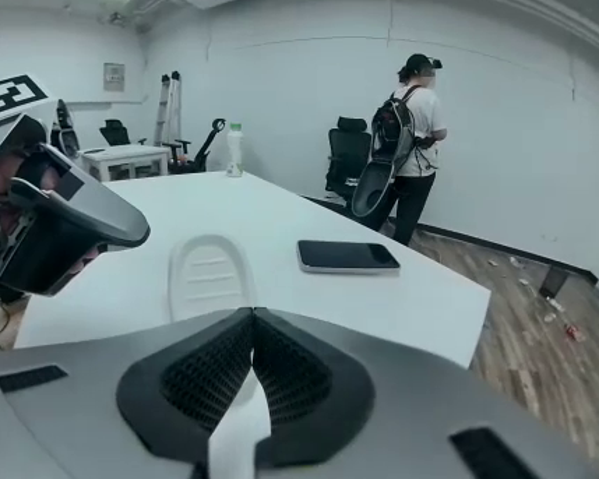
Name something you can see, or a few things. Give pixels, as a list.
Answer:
- soap dish [210,274]

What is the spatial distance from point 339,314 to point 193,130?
3.612 m

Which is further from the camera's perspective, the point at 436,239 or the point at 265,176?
the point at 265,176

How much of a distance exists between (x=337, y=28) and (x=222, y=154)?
2334mm

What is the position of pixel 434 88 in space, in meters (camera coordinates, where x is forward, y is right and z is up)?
(1.812, 1.570, 1.542)

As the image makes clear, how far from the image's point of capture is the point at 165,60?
234.3cm

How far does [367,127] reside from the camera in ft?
7.224

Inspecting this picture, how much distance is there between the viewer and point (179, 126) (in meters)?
2.855

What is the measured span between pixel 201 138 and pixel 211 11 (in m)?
2.081

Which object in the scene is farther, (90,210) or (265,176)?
(265,176)

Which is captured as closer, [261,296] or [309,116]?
[261,296]

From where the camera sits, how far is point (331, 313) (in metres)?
0.259

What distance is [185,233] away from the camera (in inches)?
14.19

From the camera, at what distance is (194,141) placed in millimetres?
2902

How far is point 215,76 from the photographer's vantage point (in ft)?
7.617

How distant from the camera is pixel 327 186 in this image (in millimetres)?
2211

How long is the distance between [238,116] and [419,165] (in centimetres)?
240.6

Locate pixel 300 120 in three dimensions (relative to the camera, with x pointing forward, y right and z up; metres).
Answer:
(2.364, 0.062, 1.462)
